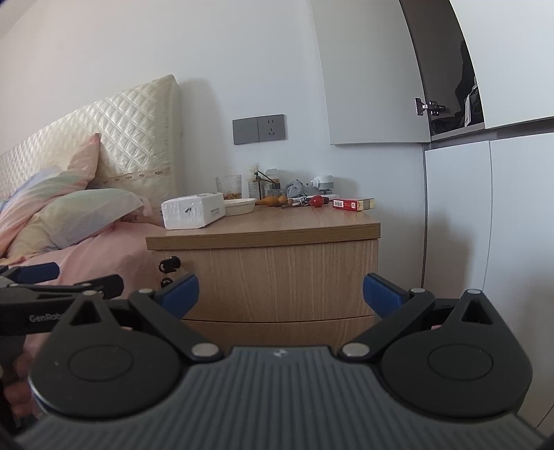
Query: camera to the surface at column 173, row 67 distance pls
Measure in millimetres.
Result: About 793 millimeters from the camera.
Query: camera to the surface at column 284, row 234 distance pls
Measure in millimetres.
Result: About 391 millimeters from the camera.
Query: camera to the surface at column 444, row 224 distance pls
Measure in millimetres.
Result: About 669 millimeters from the camera.
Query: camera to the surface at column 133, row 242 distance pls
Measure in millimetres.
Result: About 540 millimeters from the camera.
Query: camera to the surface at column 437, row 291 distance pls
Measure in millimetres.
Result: About 703 millimeters from the camera.
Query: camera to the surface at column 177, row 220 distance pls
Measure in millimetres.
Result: About 453 millimeters from the camera.
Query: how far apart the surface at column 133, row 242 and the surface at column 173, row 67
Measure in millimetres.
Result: About 676 millimeters apart.
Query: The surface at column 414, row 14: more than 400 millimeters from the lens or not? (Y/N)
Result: Y
